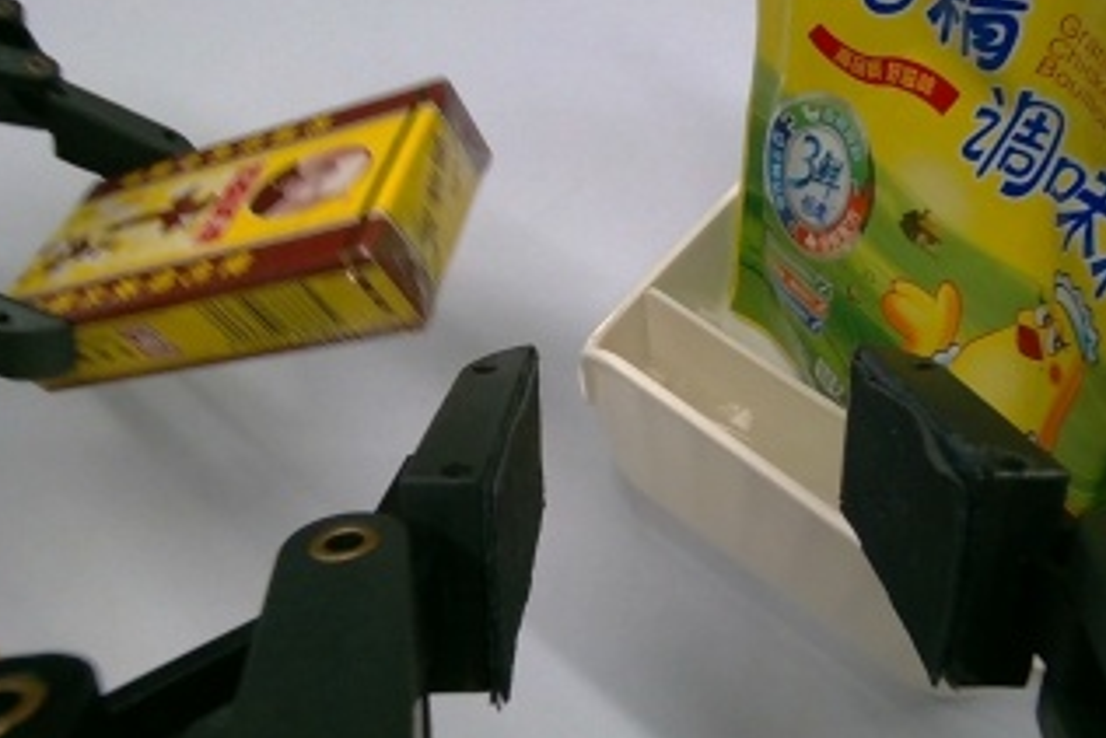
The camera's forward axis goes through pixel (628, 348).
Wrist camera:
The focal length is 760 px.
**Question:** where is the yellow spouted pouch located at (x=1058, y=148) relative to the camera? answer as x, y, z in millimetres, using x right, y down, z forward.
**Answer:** (80, -37, 140)

